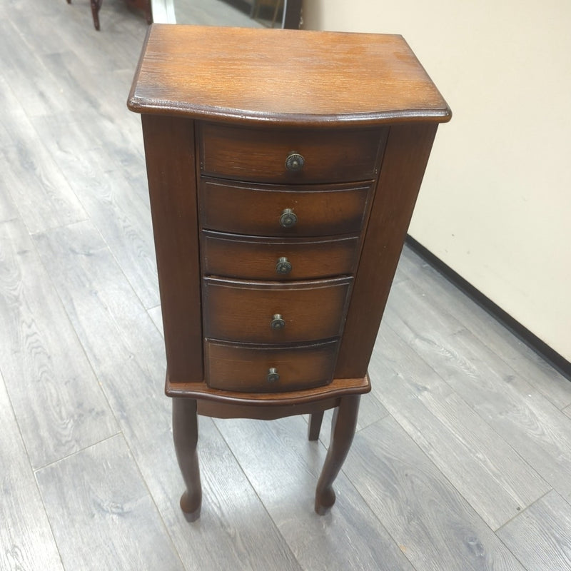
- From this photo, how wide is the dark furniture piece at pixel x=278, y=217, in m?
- Around 0.358 metres, I'd say.
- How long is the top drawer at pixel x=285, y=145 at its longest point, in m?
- It comes to about 0.233 metres.
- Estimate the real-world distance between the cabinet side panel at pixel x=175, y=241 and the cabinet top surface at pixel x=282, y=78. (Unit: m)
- roughly 0.269 metres
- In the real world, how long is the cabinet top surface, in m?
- Approximately 0.401 metres.
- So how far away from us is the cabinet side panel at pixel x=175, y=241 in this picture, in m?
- The camera is 1.121 metres from the cabinet side panel at pixel x=175, y=241.
